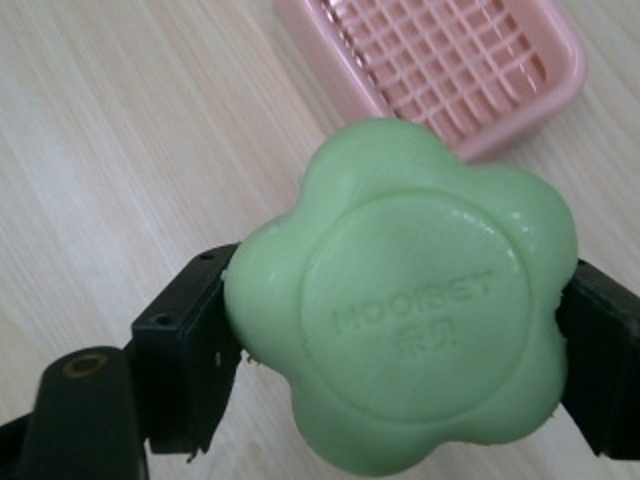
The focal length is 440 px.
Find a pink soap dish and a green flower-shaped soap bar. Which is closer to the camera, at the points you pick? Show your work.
Pink soap dish: at (467, 67), depth ~ 17.9 cm
Green flower-shaped soap bar: at (393, 287), depth ~ 6.7 cm
Compare the depths: 6.7 < 17.9
Closer: green flower-shaped soap bar
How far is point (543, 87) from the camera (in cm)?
16.9
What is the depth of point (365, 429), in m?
0.070
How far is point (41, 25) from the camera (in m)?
0.192
